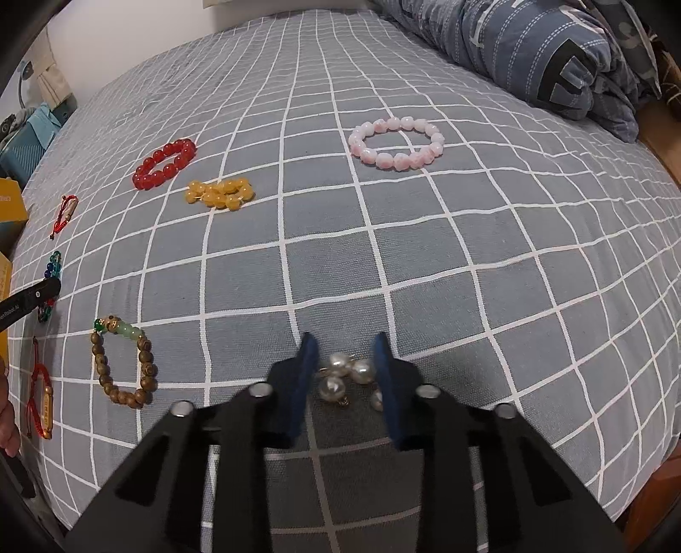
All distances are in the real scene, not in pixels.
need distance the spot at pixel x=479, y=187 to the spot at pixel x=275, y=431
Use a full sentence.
The spot at pixel x=275, y=431 lies at a distance from the spot at pixel x=479, y=187 of about 18.1 centimetres.
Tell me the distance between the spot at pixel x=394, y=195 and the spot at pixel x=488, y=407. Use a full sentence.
In the real scene, the spot at pixel x=394, y=195 and the spot at pixel x=488, y=407 are separated by 13.1 centimetres, point to point.
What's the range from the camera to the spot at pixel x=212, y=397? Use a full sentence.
From the viewpoint of this photo, the spot at pixel x=212, y=397 is 10.3 centimetres away.
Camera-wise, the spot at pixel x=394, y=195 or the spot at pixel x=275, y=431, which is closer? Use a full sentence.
Between the spot at pixel x=394, y=195 and the spot at pixel x=275, y=431, the one closer to the camera is the spot at pixel x=275, y=431.
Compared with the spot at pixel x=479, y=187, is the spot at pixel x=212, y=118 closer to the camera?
No.
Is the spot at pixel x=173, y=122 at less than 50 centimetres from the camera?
Yes.
